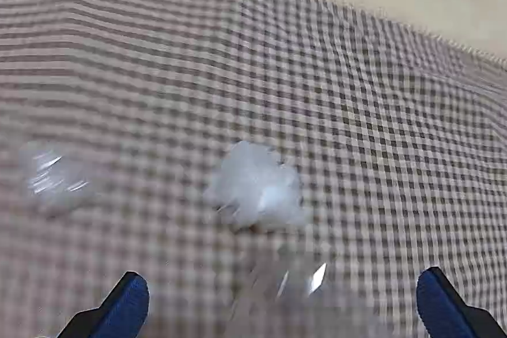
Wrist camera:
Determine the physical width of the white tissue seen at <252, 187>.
Approximately 75 millimeters.
